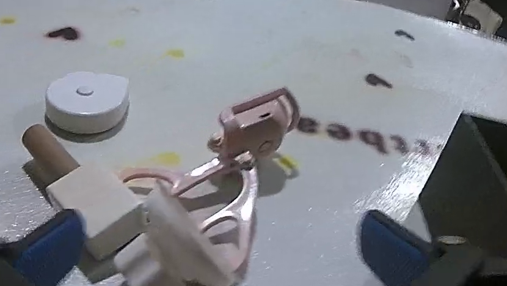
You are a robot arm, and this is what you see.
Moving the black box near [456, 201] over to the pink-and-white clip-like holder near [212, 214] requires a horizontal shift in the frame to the left.
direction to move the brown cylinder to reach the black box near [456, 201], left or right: right
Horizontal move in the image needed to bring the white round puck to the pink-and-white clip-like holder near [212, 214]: right.
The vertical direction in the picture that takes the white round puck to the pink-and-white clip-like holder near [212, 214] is down.
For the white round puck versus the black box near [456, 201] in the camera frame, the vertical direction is up.
